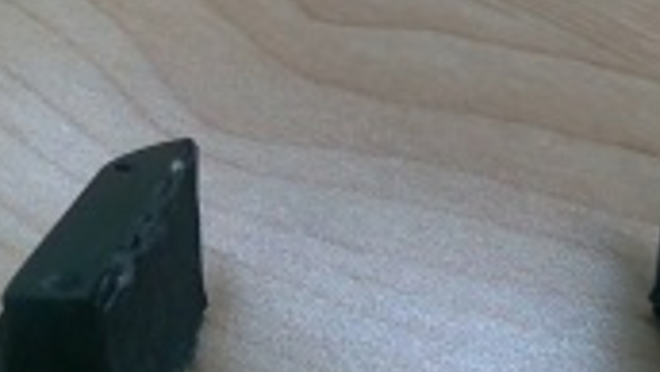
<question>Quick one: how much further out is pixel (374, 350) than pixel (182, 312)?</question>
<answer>Close to 0.8 inches.</answer>
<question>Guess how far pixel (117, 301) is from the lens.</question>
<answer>Approximately 2.7 inches.</answer>
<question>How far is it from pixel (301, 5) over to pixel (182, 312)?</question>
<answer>Straight line: 2.5 inches.</answer>
